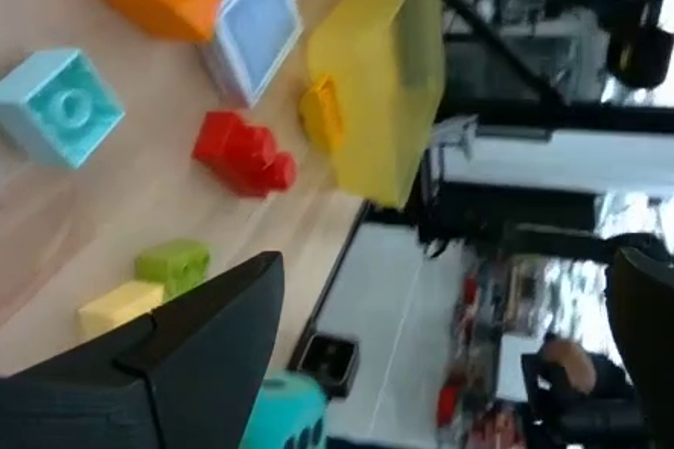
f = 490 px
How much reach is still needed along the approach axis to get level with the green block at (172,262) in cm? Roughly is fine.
12 centimetres

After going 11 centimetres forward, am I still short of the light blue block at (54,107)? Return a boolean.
false

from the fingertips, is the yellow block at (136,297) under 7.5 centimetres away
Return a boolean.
false

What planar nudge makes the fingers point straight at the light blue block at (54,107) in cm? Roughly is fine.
left: 13 centimetres / up: 2 centimetres

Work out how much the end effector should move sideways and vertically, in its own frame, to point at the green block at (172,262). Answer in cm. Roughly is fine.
left: 12 centimetres / down: 7 centimetres

